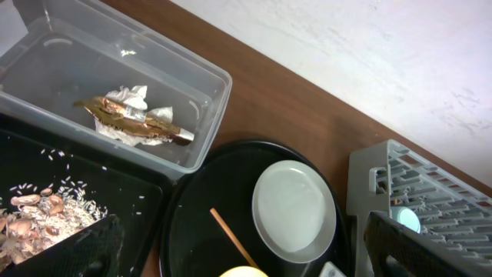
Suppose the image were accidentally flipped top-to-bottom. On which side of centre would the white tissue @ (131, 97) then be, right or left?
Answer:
left
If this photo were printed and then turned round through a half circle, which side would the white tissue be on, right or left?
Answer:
right
